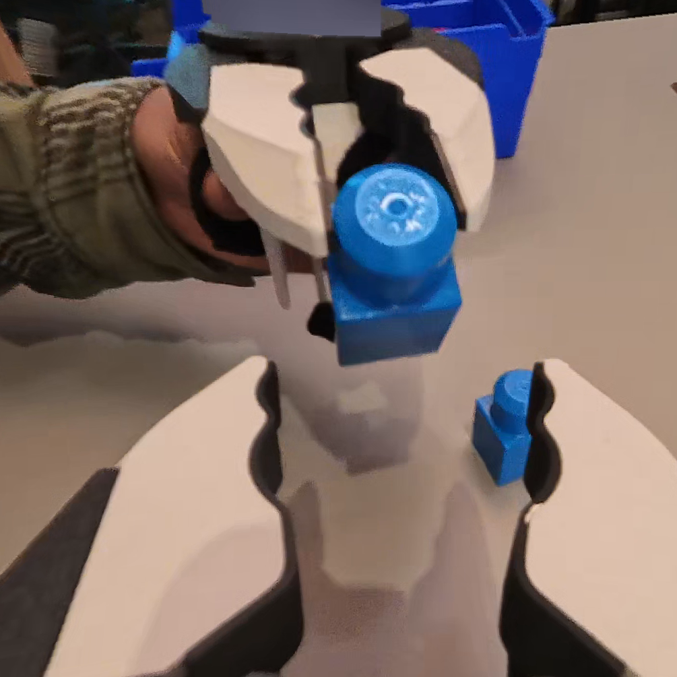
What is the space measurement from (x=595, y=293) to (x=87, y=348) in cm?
32.7

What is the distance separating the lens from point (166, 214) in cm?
26.4

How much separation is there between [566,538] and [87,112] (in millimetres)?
264

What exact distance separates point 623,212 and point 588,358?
150 mm

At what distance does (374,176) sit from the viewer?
0.399 feet

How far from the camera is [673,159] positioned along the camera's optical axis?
431 mm

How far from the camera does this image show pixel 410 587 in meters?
0.234

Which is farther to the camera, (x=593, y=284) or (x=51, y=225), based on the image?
(x=593, y=284)

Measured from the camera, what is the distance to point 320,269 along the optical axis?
243mm

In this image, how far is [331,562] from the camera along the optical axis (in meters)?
0.248

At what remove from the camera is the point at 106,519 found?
0.082 m

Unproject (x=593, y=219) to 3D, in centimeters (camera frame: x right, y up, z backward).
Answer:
(19.0, 8.6, -39.2)

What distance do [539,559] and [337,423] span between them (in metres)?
0.234

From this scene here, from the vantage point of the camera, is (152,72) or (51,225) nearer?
(51,225)

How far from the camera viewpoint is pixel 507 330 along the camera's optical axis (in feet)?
1.084

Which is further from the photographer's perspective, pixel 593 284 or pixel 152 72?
pixel 152 72

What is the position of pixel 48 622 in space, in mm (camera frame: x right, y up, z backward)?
(-35, -35, -67)
